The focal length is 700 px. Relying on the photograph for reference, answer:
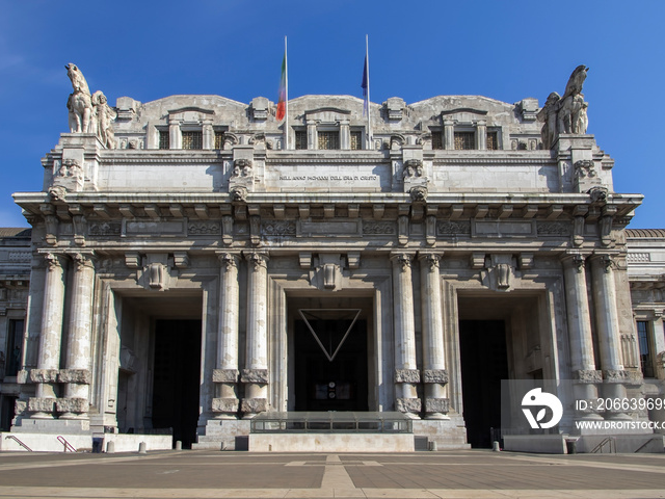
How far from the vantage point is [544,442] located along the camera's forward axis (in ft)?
86.6

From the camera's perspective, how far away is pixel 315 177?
33.2 metres

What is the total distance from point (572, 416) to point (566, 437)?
4.45 meters

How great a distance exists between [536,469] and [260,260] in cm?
1880

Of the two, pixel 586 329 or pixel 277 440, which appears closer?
pixel 277 440

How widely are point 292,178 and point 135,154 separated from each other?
750cm

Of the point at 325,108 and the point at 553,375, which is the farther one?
the point at 325,108

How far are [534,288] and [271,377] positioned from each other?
41.3 feet

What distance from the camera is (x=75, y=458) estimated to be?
19997mm

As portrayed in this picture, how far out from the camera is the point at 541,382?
32724 millimetres

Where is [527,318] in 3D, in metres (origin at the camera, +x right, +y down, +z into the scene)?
(9.74, 3.45, 35.13)

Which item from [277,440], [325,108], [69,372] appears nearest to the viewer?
[277,440]

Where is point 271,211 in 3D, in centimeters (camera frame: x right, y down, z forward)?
(-273, -170, 3164)

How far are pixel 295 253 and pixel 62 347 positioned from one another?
437 inches

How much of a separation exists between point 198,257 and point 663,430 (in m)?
25.5

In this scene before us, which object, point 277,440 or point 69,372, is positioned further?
point 69,372

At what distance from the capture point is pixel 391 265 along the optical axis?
105 feet

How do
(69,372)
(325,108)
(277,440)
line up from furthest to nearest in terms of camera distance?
(325,108)
(69,372)
(277,440)

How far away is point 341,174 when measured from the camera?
33.2 m

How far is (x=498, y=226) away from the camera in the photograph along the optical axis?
32.2 meters

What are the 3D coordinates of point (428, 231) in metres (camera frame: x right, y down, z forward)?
(4.34, -0.82, 31.76)

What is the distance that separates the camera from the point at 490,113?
136ft

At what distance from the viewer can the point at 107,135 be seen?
35380mm
